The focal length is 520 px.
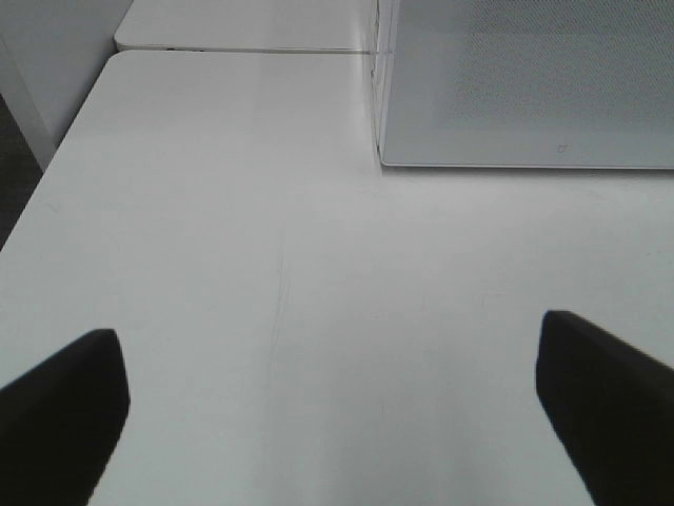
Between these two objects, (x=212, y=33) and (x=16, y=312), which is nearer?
(x=16, y=312)

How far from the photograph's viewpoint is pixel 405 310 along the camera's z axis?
436 millimetres

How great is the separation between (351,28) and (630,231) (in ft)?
1.58

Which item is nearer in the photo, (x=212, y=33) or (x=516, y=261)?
(x=516, y=261)

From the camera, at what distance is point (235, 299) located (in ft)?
1.46

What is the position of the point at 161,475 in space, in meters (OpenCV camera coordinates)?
(-0.115, 0.163, 0.349)

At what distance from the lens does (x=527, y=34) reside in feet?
1.43

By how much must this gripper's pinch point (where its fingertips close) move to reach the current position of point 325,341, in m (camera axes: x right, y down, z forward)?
(-0.007, 0.057, 0.296)

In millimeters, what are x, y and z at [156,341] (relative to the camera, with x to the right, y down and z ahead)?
(-143, 89, 418)

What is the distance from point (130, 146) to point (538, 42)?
43.2 cm

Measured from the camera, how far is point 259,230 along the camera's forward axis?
49.9cm

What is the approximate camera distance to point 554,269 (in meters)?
0.47

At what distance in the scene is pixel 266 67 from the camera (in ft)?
2.29

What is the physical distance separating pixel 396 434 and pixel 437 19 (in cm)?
32.1

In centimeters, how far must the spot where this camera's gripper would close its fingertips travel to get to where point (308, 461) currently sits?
26.5

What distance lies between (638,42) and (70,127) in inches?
24.27

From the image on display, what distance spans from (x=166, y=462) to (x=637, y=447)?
13.21 inches

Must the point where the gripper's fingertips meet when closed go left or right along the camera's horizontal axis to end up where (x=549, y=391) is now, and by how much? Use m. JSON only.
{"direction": "right", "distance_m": 0.048}

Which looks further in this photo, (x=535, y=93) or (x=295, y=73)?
(x=295, y=73)

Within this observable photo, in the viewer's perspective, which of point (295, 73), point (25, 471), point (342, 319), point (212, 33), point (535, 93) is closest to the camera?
point (25, 471)

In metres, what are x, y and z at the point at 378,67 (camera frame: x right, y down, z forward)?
(0.045, -0.166, 0.535)

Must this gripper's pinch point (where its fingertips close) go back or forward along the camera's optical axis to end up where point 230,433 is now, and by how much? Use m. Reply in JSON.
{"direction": "forward", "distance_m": 0.246}

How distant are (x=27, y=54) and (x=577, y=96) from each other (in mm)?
555

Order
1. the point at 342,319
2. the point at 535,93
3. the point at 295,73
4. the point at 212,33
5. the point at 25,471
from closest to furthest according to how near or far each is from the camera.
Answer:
1. the point at 25,471
2. the point at 342,319
3. the point at 535,93
4. the point at 295,73
5. the point at 212,33

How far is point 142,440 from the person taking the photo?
365 mm

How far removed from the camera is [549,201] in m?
0.52

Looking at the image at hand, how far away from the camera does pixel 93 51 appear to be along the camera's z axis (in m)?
0.69
